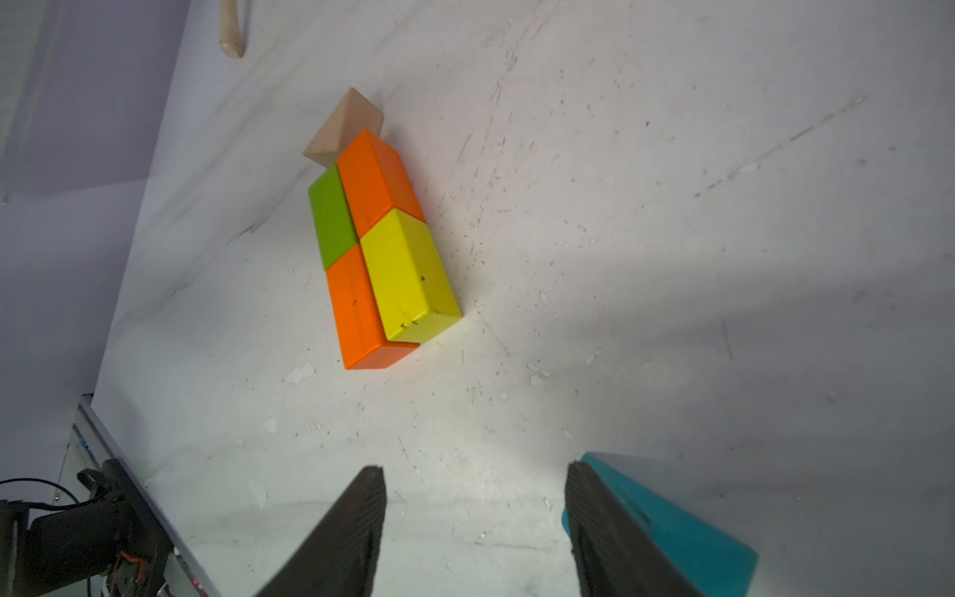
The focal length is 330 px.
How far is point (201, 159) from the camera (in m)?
0.418
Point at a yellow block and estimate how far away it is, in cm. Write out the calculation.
Position in the image: (416, 301)
Edge pixels: (383, 217), (429, 339)
Size in the image = sqrt((429 - 383)**2 + (339 - 217)**2) = 130 px
Physical size ~ 6.6 cm
Depth = focal length * physical size / size in the image = 330 * 6.6 / 130 = 16.8 cm
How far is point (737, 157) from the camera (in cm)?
12.8
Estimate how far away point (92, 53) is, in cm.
49.7
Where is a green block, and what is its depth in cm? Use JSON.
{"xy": [336, 233], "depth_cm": 20.1}
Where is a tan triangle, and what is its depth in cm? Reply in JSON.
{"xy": [356, 115], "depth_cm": 22.3}
